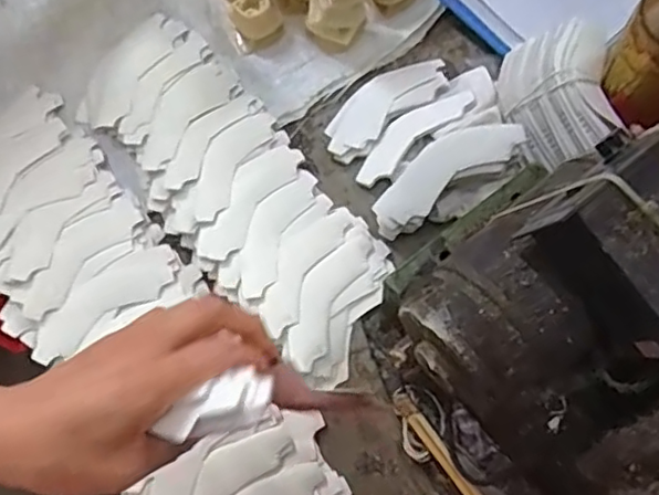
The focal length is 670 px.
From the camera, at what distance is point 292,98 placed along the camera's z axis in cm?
60.1

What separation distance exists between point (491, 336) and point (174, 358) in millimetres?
162

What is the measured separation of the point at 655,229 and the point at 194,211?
35.3cm

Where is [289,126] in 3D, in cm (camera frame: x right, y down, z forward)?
(-3.6, -10.7, 59.0)

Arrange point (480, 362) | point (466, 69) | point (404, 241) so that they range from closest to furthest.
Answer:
point (480, 362), point (404, 241), point (466, 69)

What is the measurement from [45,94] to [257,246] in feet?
0.846

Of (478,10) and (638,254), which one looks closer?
(638,254)

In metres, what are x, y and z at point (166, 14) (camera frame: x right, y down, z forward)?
(-0.155, -0.222, 0.634)

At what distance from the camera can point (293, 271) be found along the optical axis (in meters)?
0.522

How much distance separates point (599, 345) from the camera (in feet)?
1.231

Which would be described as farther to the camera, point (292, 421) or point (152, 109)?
point (152, 109)

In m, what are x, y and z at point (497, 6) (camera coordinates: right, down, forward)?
(0.153, -0.220, 0.607)

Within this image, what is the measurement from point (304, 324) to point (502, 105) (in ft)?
0.791

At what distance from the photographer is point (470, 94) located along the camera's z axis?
572mm

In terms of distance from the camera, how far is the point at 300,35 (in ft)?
2.059

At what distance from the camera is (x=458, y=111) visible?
56.3cm

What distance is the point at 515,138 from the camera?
0.507 metres

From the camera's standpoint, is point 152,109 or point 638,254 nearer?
point 638,254

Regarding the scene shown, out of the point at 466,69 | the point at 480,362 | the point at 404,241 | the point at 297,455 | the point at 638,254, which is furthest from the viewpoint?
the point at 466,69

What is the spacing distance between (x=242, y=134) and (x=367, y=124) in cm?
10.9

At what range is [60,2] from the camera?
2.155 feet

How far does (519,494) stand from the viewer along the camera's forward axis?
1.521 ft
